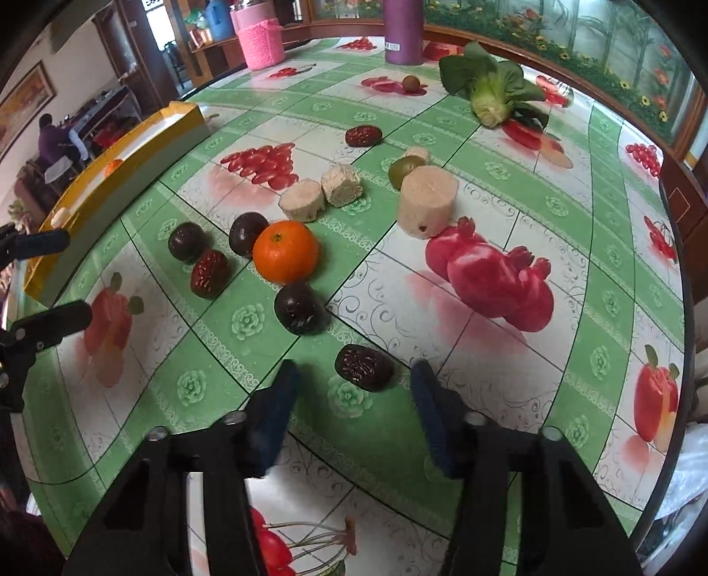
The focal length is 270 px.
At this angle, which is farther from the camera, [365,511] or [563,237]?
[563,237]

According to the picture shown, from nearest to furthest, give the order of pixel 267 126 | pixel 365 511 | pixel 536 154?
1. pixel 365 511
2. pixel 536 154
3. pixel 267 126

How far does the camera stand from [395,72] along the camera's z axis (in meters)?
0.290

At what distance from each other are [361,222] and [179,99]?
494mm

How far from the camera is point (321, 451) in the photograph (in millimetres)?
110

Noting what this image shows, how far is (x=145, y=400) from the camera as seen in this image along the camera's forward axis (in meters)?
0.122

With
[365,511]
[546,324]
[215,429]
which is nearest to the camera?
[215,429]

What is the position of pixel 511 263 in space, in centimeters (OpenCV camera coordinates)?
(9.7, -1.9, 14.4)

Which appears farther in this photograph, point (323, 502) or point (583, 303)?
point (583, 303)

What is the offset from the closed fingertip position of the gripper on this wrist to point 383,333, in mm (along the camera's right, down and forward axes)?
(15, -18, 4)

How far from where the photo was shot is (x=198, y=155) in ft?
0.736

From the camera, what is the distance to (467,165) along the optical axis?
0.184 metres

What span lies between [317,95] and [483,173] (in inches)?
8.60

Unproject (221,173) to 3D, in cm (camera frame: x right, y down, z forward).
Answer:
(-11.4, -10.7, 20.2)

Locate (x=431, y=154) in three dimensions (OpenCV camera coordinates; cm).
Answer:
(6.4, -11.3, 19.1)

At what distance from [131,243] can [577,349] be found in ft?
1.129

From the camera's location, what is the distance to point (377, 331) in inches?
5.27

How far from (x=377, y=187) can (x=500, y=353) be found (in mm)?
130

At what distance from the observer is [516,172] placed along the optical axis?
18.1cm

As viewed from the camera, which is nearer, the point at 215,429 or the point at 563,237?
the point at 215,429

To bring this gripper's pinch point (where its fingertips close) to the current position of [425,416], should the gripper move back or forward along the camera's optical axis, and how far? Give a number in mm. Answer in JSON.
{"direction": "back", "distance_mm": 40}

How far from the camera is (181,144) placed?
8.52 inches

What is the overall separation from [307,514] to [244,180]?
226mm

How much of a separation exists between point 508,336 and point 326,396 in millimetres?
98

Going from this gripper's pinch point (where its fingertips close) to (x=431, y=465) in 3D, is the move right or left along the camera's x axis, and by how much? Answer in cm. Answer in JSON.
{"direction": "right", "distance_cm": 3.5}

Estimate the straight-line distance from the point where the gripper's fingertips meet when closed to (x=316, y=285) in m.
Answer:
0.050

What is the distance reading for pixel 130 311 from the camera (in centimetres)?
14.9
